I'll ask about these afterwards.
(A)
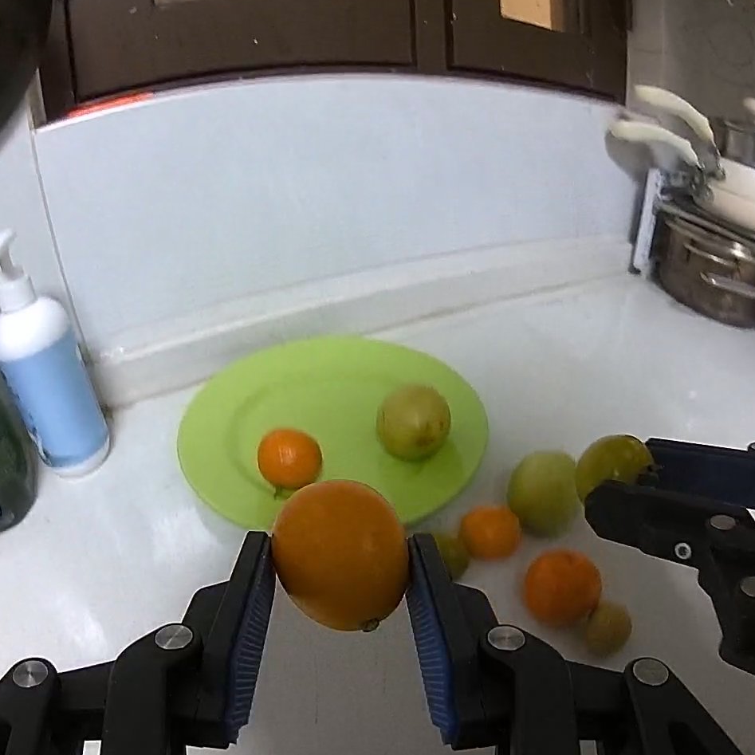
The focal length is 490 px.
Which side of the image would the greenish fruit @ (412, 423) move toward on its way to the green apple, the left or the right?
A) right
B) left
A)

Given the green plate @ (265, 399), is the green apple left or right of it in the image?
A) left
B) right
B)

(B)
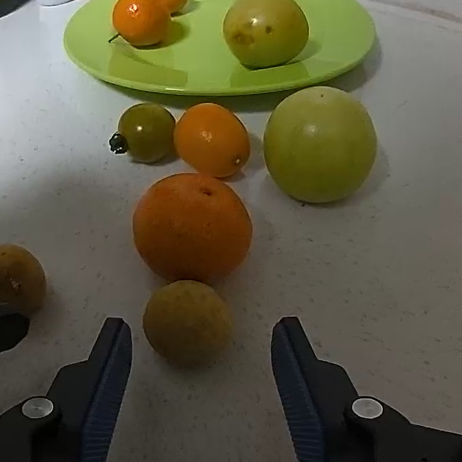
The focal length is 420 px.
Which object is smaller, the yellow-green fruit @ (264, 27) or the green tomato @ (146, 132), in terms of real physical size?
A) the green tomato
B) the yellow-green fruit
A)

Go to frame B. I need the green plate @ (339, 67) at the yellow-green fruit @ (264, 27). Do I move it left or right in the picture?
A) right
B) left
B)

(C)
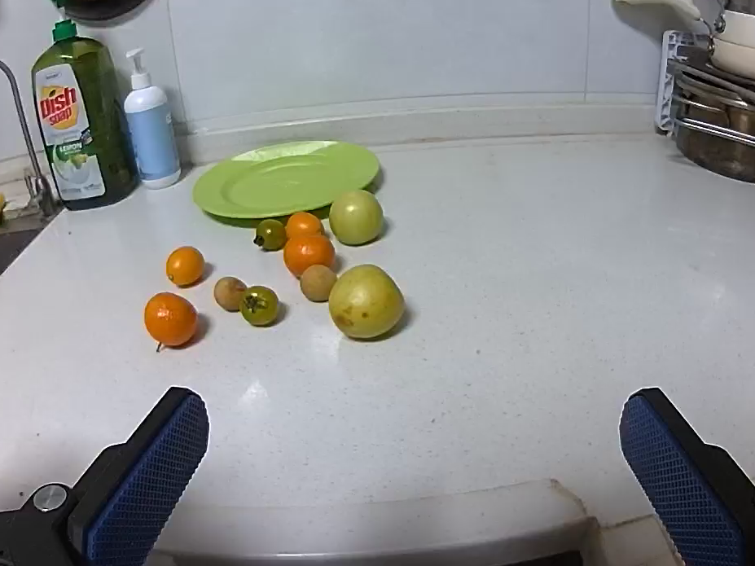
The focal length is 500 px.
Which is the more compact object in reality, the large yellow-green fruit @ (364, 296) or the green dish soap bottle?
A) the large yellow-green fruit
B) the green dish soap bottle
A)

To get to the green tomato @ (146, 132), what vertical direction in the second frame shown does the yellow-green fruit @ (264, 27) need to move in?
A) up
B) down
B)

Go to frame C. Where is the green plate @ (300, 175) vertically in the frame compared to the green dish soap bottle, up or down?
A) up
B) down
B)

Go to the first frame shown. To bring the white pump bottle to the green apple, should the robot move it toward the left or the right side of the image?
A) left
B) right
B)

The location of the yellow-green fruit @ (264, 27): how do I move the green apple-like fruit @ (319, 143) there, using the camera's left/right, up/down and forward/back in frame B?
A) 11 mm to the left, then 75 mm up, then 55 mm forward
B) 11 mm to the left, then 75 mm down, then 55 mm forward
A)

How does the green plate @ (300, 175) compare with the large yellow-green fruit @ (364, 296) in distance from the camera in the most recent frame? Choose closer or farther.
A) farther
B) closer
A)

